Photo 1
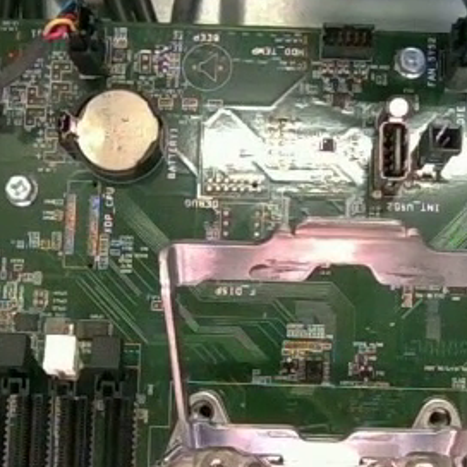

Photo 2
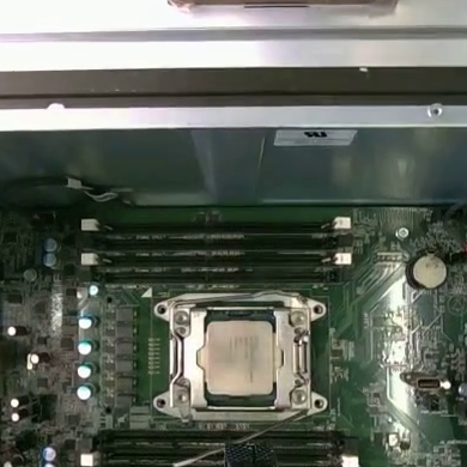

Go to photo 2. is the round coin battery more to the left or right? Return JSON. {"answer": "right"}
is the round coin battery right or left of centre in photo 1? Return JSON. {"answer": "left"}
